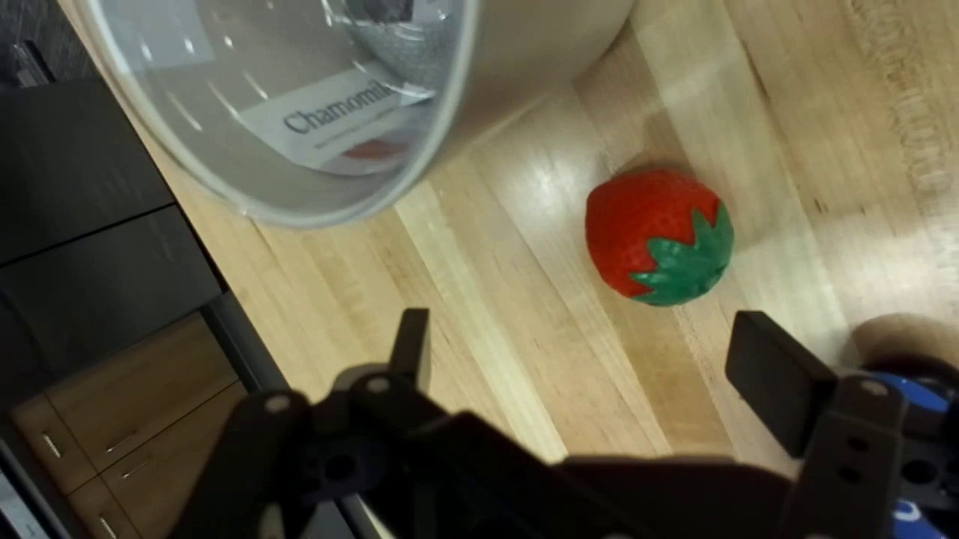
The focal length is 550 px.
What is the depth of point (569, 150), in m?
0.21
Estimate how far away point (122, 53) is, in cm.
12.2
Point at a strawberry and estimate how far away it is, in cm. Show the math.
Location: (657, 218)
Edge pixels: (588, 247), (732, 229)
Span in the image = sqrt((732 - 588)^2 + (247 - 229)^2) = 145 px
Actual span ≈ 4.4 cm
Distance = focal length * actual span / span in the image = 550 * 4.4 / 145 = 16.7 cm
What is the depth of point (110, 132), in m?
2.14
